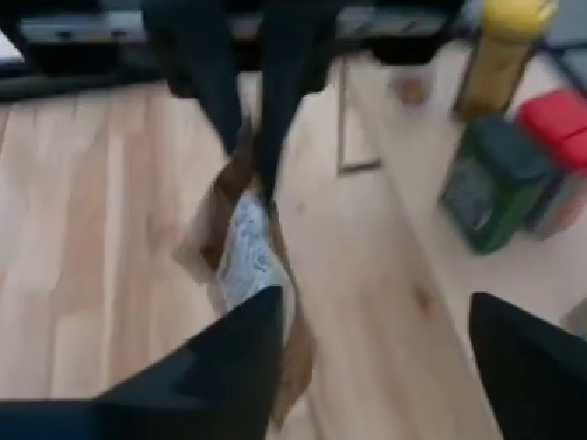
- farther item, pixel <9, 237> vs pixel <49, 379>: Pixel <9, 237>
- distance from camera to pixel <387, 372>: 42 centimetres
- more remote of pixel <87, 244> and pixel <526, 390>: Pixel <87, 244>
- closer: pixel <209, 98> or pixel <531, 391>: Pixel <531, 391>
